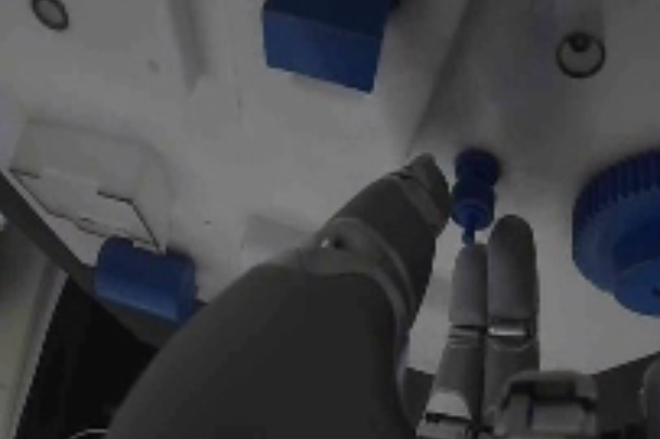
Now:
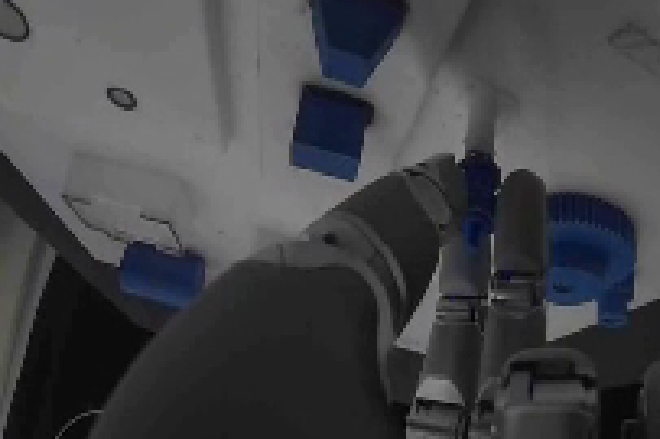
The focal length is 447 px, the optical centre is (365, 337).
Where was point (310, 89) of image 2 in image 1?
out of view
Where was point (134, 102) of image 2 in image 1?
[66, 18]
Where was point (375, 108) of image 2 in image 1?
out of view
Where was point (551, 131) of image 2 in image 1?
out of view
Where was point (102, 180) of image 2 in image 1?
[56, 149]
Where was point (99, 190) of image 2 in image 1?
[51, 161]
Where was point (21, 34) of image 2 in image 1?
out of view
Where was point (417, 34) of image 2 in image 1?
out of view
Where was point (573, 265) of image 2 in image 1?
out of view
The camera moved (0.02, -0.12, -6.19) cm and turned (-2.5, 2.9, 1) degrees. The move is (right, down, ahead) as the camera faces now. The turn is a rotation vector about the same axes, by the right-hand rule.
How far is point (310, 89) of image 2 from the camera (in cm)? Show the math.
Match in image 1: out of view, so can't triangulate
Depth by eye ≈ 13.1 cm
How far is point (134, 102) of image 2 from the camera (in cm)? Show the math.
Match in image 1: (66, 18)
Lens distortion: too large to triangulate
Depth by eye ≈ 15.1 cm
